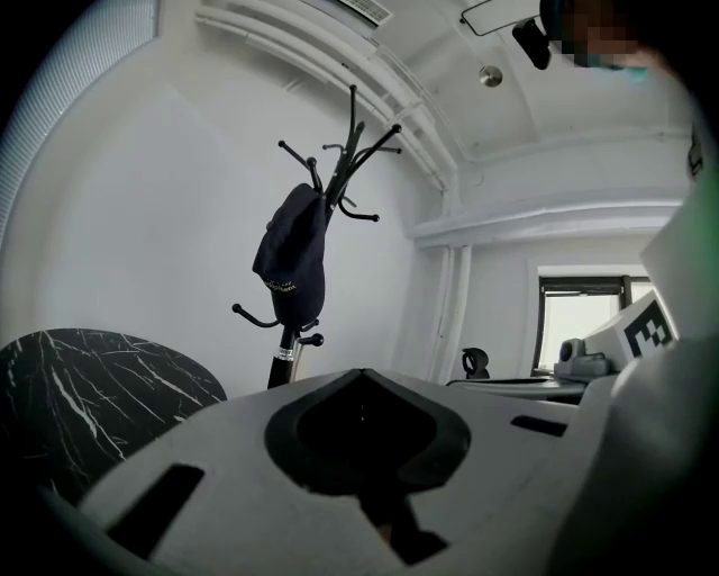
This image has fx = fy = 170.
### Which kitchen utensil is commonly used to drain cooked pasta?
A colander

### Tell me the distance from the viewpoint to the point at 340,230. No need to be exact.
About 1.2 m from the camera.

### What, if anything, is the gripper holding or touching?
The gripper does not appear to be holding or touching any object.

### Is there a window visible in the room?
Yes, there is.

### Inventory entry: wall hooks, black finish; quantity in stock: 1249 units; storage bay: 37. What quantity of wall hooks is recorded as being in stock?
1249 units

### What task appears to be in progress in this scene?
The task appears to involve a cap and a coat rack, either hanging the cap up or taking it down.

